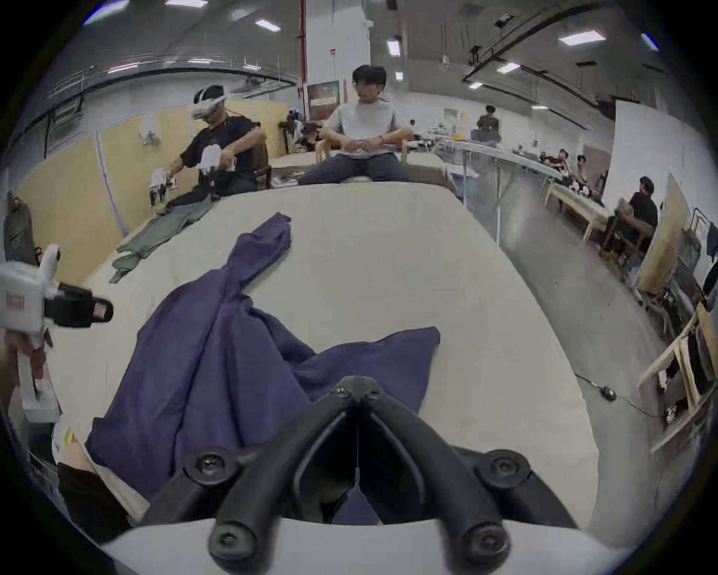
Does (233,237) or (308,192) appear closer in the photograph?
(233,237)

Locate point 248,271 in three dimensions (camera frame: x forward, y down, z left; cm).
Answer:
(38.2, -3.2, 21.7)

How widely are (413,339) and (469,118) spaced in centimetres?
120.3

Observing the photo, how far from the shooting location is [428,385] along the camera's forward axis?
22.8 cm

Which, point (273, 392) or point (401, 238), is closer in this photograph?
point (273, 392)

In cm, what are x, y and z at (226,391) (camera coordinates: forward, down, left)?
(20.2, 12.3, 15.8)

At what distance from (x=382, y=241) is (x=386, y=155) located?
0.912m

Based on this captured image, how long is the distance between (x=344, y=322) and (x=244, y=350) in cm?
14.4

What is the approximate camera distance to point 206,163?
75.9 cm

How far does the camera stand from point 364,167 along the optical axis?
1121 millimetres

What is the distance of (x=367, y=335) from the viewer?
0.938 ft

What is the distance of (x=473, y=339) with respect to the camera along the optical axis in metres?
0.272

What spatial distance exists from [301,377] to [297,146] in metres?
3.390

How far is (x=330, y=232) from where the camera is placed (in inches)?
20.32

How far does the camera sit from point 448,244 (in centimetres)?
46.5

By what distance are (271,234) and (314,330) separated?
0.971 ft

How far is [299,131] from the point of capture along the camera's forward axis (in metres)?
2.638

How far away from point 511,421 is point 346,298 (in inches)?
11.70

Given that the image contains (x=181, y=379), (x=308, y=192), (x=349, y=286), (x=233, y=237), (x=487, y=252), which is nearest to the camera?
(x=181, y=379)

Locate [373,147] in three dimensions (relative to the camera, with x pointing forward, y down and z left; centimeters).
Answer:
(106.4, -81.8, -8.5)

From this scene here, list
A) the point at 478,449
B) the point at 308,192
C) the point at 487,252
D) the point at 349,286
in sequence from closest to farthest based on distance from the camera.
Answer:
the point at 478,449
the point at 349,286
the point at 487,252
the point at 308,192

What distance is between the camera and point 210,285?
1.056 ft

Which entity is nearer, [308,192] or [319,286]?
[319,286]
